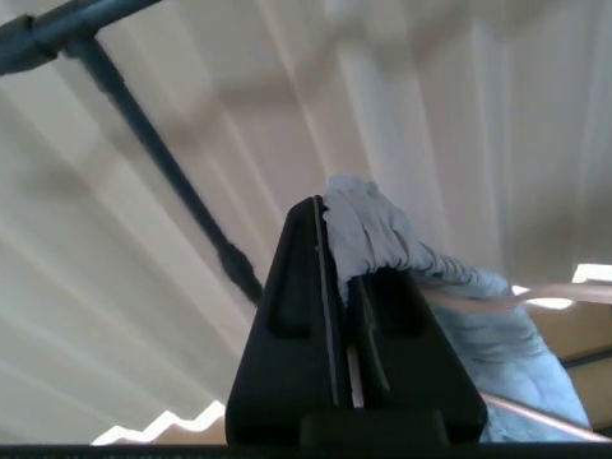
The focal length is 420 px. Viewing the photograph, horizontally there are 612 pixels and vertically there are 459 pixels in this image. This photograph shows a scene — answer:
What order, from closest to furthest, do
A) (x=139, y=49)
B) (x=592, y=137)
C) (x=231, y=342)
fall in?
(x=139, y=49) → (x=592, y=137) → (x=231, y=342)

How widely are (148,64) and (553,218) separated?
77.2 centimetres

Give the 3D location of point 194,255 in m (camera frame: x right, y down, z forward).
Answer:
(-0.202, 0.047, 0.749)

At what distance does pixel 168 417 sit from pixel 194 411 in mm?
81

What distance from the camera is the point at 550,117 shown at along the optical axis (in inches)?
25.75

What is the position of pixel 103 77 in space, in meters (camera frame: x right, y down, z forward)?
(-0.158, -0.119, 0.320)

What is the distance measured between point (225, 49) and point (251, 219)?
0.924 feet

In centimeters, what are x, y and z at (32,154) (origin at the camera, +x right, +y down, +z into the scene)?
(-39.0, -10.7, 58.0)

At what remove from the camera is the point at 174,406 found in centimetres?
113.8

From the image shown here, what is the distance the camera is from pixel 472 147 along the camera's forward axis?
0.67 m

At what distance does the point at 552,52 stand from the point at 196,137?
1.680 ft

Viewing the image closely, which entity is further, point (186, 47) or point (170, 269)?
point (170, 269)

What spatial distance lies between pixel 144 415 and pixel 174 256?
668 mm

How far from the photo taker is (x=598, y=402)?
981mm

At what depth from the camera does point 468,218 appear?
0.78 metres

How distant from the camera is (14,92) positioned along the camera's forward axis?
20.21 inches

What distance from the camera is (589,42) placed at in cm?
57.9

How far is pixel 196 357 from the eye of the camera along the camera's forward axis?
3.256 ft

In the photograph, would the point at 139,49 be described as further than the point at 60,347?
No

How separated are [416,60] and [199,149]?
32.5 centimetres

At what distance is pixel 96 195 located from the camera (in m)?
0.63

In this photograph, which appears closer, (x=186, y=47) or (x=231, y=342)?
(x=186, y=47)

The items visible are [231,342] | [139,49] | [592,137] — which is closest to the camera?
[139,49]
